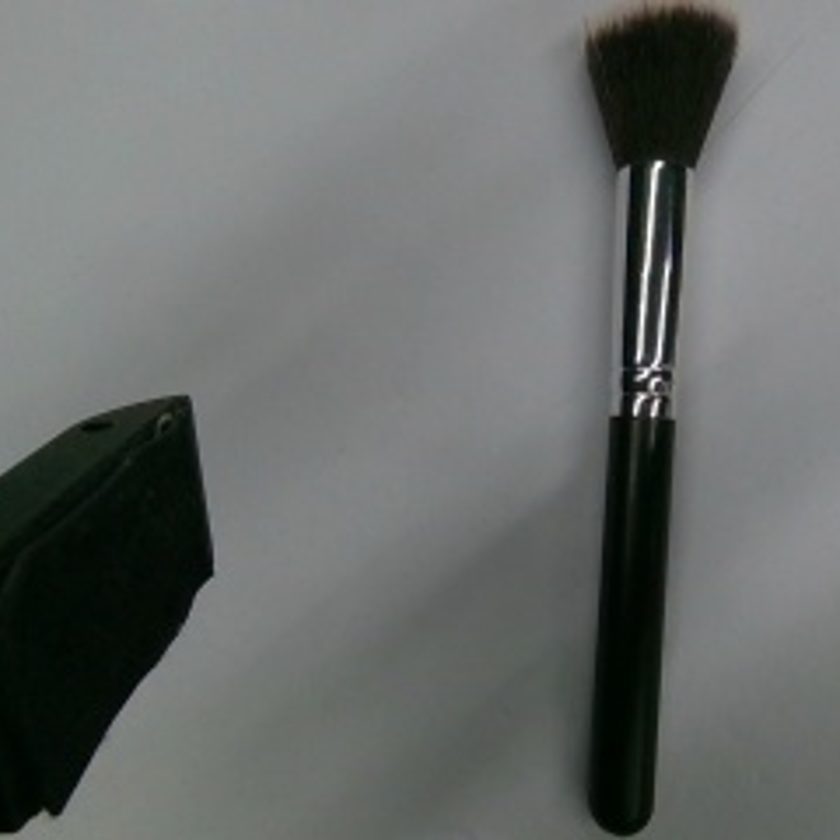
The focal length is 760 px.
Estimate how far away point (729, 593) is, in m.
0.139
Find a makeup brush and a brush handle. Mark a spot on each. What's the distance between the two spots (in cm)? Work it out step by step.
Makeup brush: at (659, 47), depth: about 13.4 cm
Brush handle: at (638, 470), depth: about 13.6 cm
Difference in the image plane: about 7.5 cm
Depth difference = 13.6 - 13.4 = 0.2 cm
Straight-line distance = sqrt(difference in the image plane^2 + depth difference^2) = sqrt(7.5^2 + 0.2^2) = 7.5 cm
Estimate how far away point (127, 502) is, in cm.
7.4
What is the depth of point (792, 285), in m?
0.143
